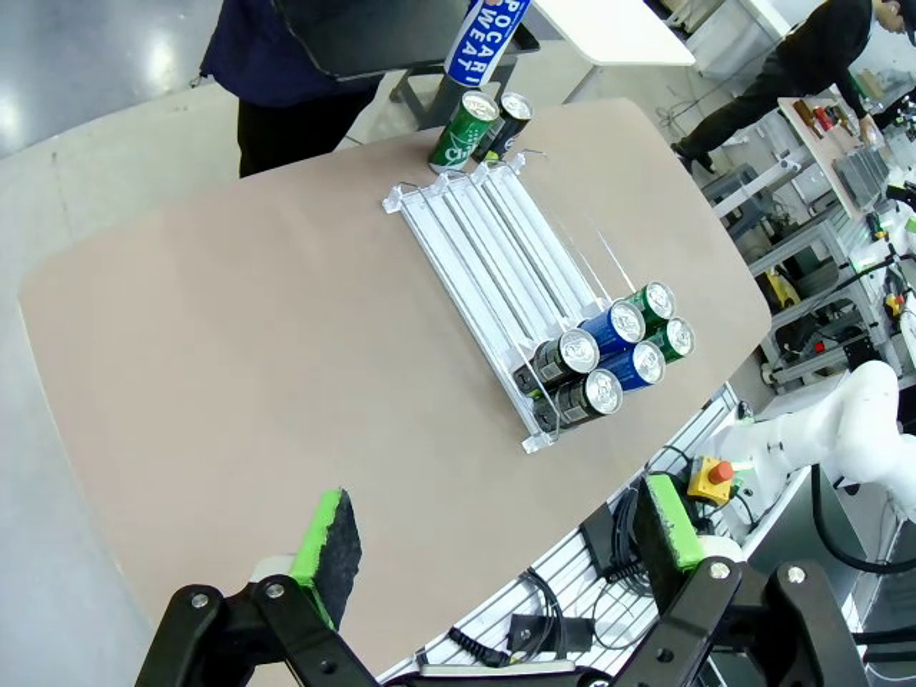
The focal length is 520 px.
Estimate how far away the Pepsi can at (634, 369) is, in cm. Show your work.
True size ≈ 6.3 cm
Opposite edges: (617, 378), (664, 354)
Size in the image = √((664 − 617)² + (378 − 354)²) = 53 px
Distance from the camera = focal length × true size ÷ size in the image = 520 × 6.3 ÷ 53 = 61.8 cm
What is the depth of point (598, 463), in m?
0.679
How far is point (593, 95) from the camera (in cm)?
253.0
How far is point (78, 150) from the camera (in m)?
1.320
